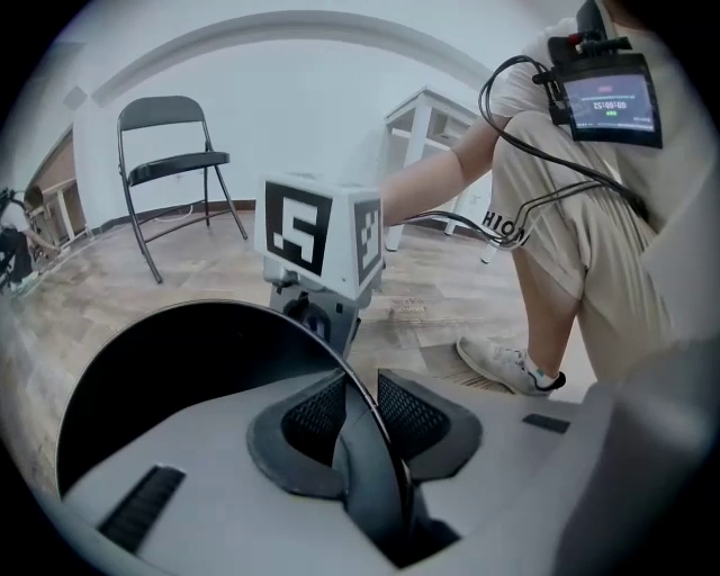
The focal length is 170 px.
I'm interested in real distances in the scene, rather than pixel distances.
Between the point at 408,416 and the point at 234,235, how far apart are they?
104.0 centimetres

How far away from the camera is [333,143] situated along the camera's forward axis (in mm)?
960

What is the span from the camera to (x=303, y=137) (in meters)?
0.906

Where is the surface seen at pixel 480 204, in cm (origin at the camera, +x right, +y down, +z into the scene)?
(112.5, -79.0, 132.3)

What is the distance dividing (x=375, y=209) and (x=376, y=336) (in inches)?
13.78

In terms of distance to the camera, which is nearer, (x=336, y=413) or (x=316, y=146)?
(x=336, y=413)

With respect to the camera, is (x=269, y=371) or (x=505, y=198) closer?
(x=269, y=371)

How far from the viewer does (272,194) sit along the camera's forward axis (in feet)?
0.294

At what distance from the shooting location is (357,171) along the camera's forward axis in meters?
1.103

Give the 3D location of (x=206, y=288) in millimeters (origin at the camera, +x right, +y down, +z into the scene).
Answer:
(-507, 5, 437)

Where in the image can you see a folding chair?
[169,169]

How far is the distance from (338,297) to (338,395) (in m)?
0.080

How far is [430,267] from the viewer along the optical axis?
30.49 inches

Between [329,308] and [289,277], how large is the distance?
0.047m

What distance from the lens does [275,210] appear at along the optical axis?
3.76 inches

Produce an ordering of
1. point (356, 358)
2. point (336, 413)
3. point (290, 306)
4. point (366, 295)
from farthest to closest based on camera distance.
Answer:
point (356, 358)
point (290, 306)
point (366, 295)
point (336, 413)

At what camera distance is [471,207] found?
134.2 centimetres

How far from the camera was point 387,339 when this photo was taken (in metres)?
0.414

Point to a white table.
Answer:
[433, 125]
